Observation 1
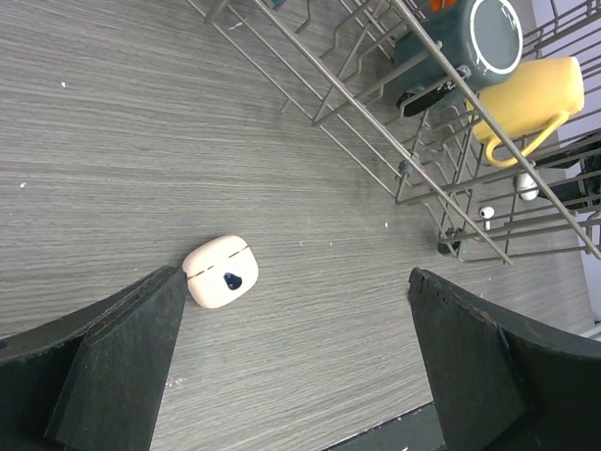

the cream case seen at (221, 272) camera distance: 11 inches
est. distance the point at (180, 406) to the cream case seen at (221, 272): 4 inches
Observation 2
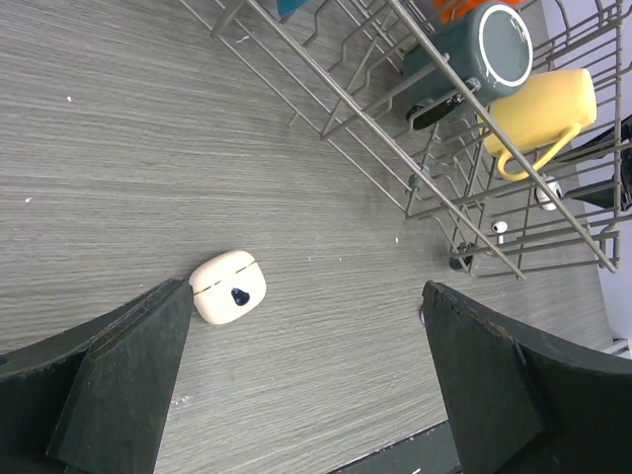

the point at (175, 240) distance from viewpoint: 11 inches
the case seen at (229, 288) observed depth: 11 inches
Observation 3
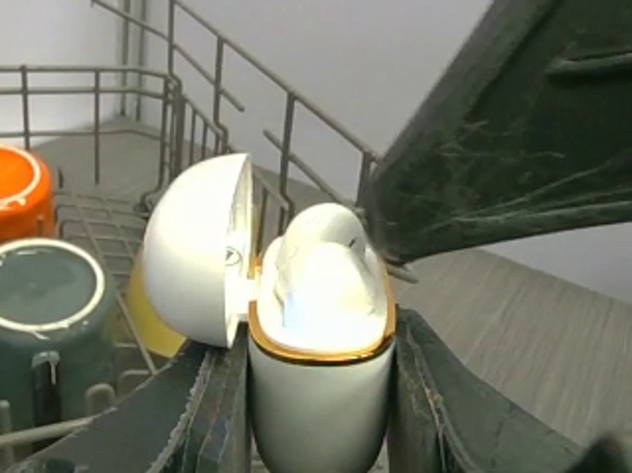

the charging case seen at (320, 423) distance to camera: 4 inches
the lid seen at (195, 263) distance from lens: 4 inches
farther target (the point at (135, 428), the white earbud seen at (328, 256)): the white earbud seen at (328, 256)
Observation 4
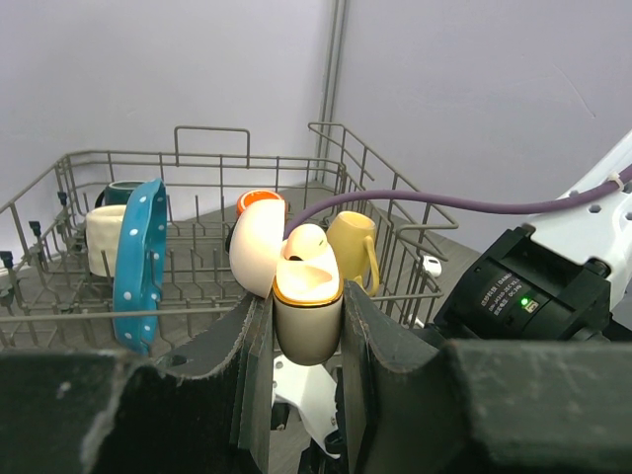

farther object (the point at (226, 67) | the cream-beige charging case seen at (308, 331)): the point at (226, 67)
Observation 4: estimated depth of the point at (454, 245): 33 inches
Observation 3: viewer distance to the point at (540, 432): 3 inches
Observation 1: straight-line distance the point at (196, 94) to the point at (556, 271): 24 inches
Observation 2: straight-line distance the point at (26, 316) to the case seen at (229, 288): 5 inches
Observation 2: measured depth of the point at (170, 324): 5 inches
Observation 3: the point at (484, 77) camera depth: 4 inches
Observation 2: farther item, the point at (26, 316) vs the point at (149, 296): the point at (26, 316)
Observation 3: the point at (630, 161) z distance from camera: 5 inches
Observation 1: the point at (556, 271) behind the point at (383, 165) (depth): 8 inches
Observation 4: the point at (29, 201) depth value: 25 inches
